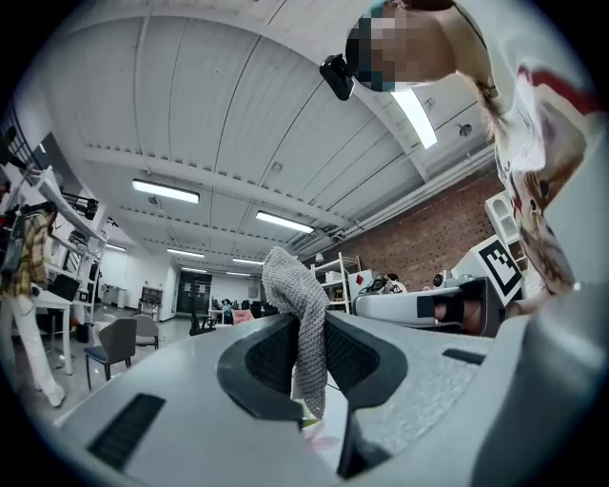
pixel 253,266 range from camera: 5.30 m.
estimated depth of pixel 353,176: 2.25 m.
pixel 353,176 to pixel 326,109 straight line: 1.19 m.
